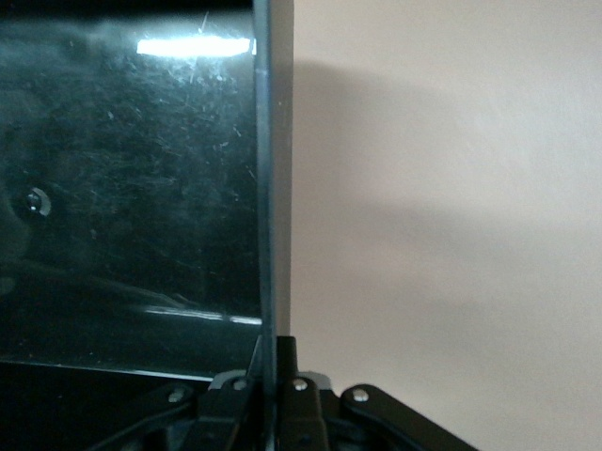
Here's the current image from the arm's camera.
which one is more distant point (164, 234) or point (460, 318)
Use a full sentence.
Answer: As for point (164, 234) and point (460, 318), the farther away is point (460, 318).
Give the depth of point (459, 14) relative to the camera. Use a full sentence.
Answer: The range from the camera to point (459, 14) is 25.9 centimetres.
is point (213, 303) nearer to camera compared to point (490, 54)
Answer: Yes.
